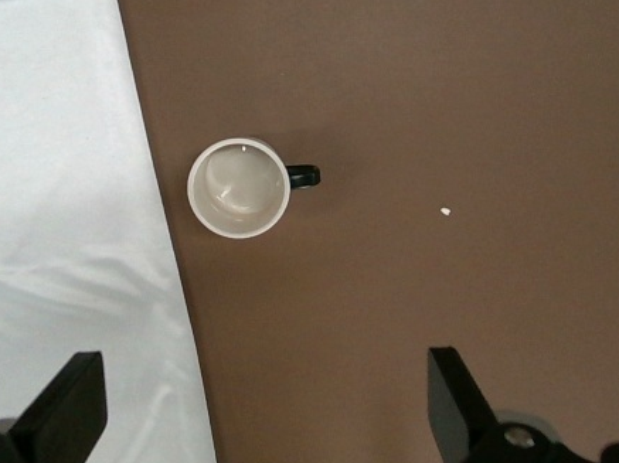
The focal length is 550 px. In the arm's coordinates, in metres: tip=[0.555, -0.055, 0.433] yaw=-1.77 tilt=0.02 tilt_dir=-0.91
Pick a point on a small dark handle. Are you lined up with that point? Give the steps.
Small dark handle: pixel (302, 176)
Going straight down, the gripper lands at: (283, 183)
Error right in the picture ≈ 0.019 m
Error up in the picture ≈ 0.004 m
Picture right, in the arm's axes = (cos(yaw), sin(yaw)) = (cos(-1.77), sin(-1.77)) = (-0.198, -0.980)
Picture up, in the arm's axes = (-sin(yaw), cos(yaw)) = (0.980, -0.198)
Move = error right · picture right + error up · picture up = 0.019 · (-0.198, -0.980) + 0.004 · (0.980, -0.198) = (0.000, -0.019) m
Target = tip + move = (0.555, -0.055) + (0.000, -0.019) = (0.555, -0.074) m
Distance to move = √(0.000² + (-0.019)²) = 0.019 m
Lined up (within 0.02 m)? 0.019 < 0.02, so yes
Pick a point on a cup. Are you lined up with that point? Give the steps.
Cup: pixel (238, 183)
Going straight down, the gripper lands at: (283, 183)
Error right in the picture ≈ -0.049 m
Error up in the picture ≈ -0.010 m
Picture right, in the arm's axes = (cos(yaw), sin(yaw)) = (cos(-1.77), sin(-1.77)) = (-0.198, -0.980)
Picture up, in the arm's axes = (-sin(yaw), cos(yaw)) = (0.980, -0.198)
Move = error right · picture right + error up · picture up = -0.049 · (-0.198, -0.980) + (-0.010) · (0.980, -0.198) = (0.000, 0.050) m
Target = tip + move = (0.555, -0.055) + (0.000, 0.050) = (0.555, -0.005) m
Distance to move = √(0.000² + 0.050²) = 0.050 m
Lined up (within 0.02 m)? 0.050 ≥ 0.02, so no
